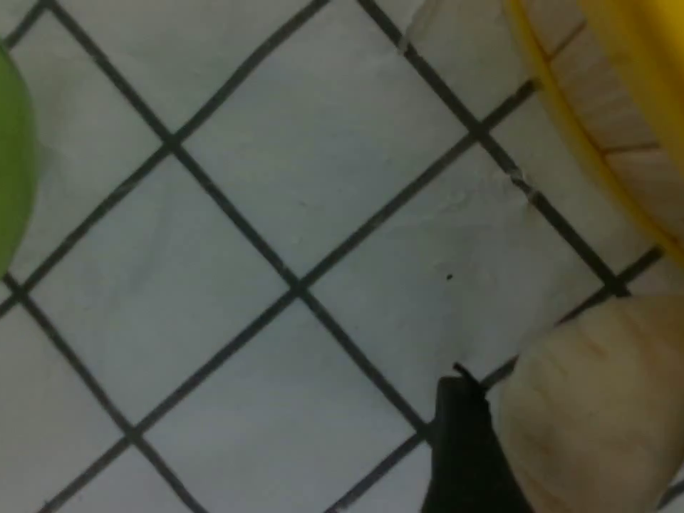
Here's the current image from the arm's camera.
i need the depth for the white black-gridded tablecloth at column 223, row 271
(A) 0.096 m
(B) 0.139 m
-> (B) 0.139 m
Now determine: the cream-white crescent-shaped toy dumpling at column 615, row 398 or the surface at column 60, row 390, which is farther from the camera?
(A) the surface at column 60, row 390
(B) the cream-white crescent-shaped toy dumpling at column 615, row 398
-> (A) the surface at column 60, row 390
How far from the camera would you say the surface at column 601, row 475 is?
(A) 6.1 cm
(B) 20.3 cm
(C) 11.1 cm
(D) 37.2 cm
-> (C) 11.1 cm
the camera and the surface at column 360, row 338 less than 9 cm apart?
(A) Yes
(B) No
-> (B) No
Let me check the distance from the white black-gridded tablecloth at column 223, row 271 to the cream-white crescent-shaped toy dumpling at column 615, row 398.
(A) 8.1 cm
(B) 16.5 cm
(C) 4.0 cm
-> (A) 8.1 cm
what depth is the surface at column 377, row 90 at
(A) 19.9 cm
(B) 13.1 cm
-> (B) 13.1 cm
